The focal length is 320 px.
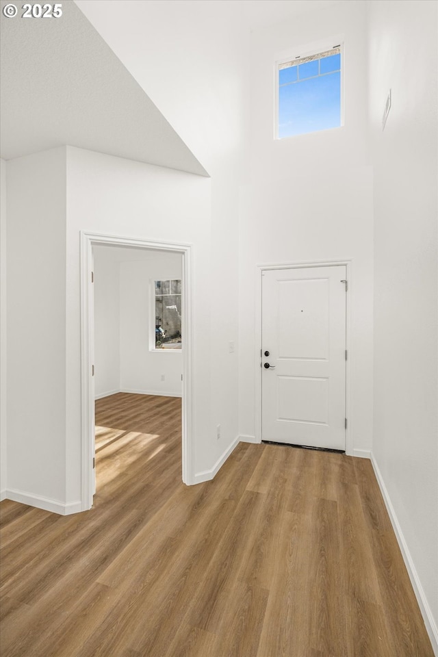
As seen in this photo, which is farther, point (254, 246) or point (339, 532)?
point (254, 246)

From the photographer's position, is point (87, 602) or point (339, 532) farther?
point (339, 532)

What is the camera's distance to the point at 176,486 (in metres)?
2.78

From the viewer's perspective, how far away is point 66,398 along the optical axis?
93.5 inches

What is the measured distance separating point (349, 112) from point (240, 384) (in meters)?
3.31

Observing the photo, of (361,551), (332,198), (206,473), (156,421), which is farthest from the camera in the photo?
(156,421)

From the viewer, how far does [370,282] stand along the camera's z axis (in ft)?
10.9

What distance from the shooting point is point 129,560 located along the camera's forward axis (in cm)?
194

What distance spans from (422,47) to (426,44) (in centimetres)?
6

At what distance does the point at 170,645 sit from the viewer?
1.42 metres

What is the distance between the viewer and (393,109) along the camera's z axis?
2.20m

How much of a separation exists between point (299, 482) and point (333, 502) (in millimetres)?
370

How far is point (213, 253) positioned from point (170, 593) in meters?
2.45

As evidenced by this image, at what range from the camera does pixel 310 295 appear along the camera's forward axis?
3562 millimetres

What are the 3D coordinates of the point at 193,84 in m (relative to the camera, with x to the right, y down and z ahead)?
(-0.19, -1.80, 2.38)

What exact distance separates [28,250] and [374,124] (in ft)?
10.7

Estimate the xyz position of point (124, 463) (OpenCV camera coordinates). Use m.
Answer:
(-0.94, 1.35, 3.24)

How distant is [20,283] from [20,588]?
6.48 ft

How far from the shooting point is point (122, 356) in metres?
6.75

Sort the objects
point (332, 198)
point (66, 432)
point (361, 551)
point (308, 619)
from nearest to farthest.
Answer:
point (308, 619) < point (361, 551) < point (66, 432) < point (332, 198)

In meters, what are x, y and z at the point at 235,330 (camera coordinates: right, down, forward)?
(0.19, 0.02, 3.62)

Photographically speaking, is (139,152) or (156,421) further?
(156,421)

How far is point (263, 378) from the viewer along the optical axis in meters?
3.76
